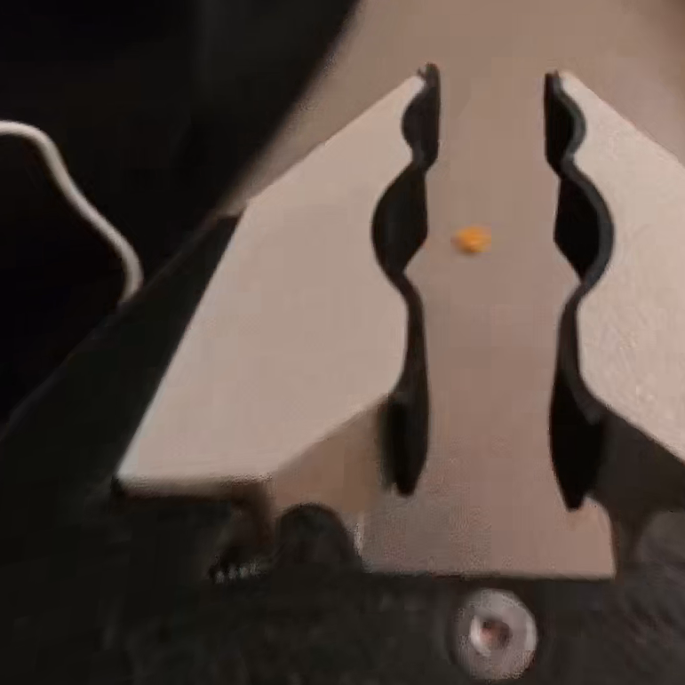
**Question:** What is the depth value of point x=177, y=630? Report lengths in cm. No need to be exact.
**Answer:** It's about 6 cm away.

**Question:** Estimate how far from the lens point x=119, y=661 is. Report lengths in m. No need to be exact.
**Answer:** 0.06 m, roughly.

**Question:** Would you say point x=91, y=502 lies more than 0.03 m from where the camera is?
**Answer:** Yes

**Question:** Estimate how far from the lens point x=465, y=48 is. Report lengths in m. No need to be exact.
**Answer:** Around 0.26 m.

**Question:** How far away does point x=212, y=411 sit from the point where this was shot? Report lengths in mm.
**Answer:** I'd say 78 mm.

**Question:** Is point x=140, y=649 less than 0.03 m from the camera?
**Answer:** No

